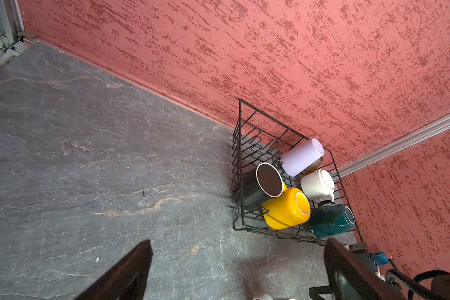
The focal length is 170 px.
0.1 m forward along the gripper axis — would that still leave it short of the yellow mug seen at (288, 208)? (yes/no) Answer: Yes
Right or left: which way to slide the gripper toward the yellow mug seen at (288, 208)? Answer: The yellow mug seen at (288, 208)? right.
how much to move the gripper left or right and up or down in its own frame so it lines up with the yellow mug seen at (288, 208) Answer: Shift 0.123 m right and 0.207 m down.
